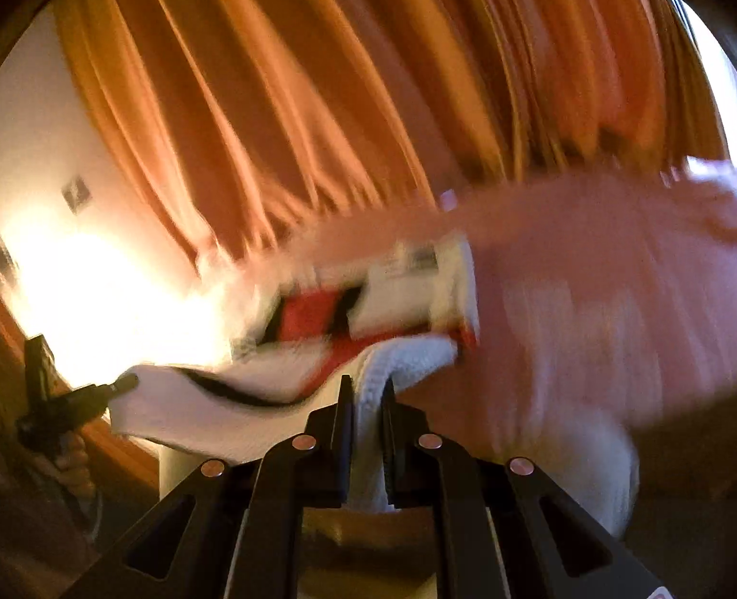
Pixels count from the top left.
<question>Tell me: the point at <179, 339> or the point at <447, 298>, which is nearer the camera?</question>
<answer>the point at <447, 298></answer>
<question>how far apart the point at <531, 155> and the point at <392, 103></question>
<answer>354 mm</answer>
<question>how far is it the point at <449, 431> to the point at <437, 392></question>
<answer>58 mm</answer>
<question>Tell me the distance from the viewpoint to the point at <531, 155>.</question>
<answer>577 mm</answer>
